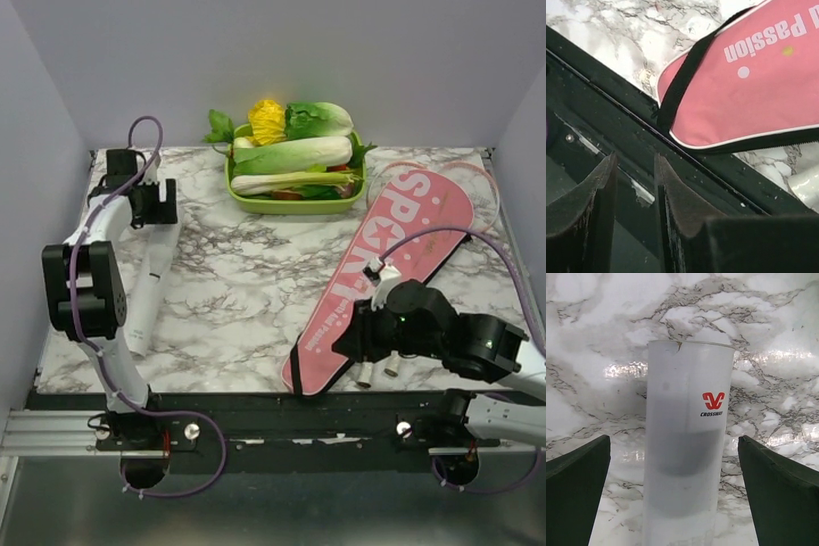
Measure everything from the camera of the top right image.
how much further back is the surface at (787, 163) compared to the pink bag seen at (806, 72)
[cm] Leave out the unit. 5.0
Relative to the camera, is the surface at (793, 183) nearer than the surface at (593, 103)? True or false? true
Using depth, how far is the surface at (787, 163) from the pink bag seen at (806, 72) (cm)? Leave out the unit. 9.2
